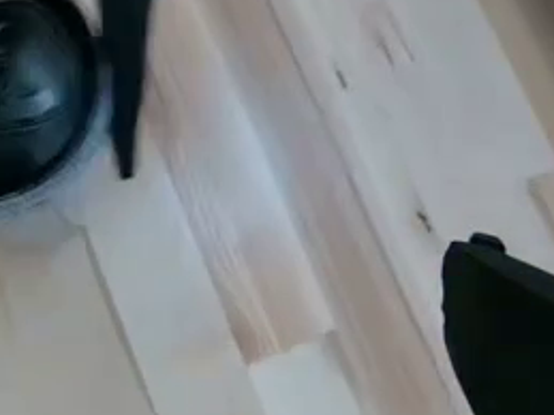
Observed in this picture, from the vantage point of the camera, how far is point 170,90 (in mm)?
318

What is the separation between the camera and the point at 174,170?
0.314 m

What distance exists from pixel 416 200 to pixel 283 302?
79 mm

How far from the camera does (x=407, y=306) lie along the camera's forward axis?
332 millimetres

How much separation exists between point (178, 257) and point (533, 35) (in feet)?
0.677

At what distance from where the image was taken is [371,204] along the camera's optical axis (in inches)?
13.16

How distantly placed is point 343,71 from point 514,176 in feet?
0.306

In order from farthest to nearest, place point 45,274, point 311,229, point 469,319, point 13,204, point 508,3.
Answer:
point 508,3 > point 311,229 > point 45,274 > point 13,204 > point 469,319

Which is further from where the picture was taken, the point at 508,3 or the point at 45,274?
the point at 508,3

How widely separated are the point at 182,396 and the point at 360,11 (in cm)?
20.0

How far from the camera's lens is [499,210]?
0.348 metres

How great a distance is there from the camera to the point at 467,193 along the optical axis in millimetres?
346

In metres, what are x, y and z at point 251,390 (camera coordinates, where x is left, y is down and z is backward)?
(0.013, 0.079, -0.312)

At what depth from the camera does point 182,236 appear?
312 mm

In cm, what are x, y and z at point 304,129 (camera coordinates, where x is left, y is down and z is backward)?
(-1.2, -3.7, -33.1)

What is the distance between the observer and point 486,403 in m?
0.102

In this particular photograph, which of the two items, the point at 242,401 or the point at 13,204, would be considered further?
the point at 242,401

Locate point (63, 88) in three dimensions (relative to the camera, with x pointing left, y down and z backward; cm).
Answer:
(4.9, -2.7, -15.1)

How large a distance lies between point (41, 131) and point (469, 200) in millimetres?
241

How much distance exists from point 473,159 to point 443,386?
105 mm

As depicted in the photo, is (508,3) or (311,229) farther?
(508,3)

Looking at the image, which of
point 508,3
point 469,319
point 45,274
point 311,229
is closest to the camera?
point 469,319

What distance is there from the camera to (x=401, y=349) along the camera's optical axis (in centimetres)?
32.9
